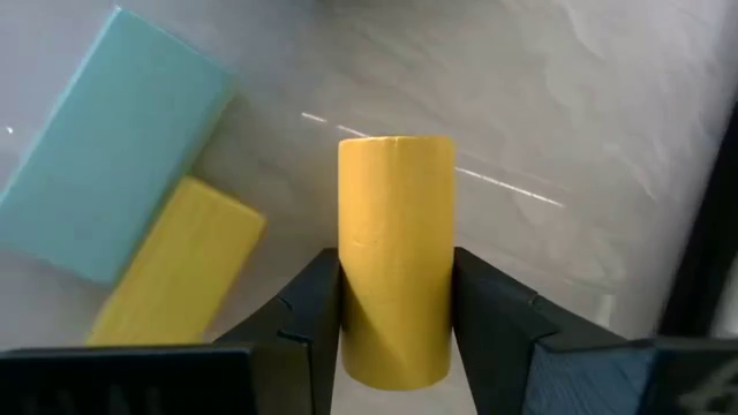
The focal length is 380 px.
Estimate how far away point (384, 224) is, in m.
0.09
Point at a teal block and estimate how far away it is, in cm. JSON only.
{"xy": [147, 93], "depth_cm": 8.7}
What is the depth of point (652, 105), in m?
0.14
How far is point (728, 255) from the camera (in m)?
0.14
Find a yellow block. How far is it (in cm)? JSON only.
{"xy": [396, 168], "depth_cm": 8.5}
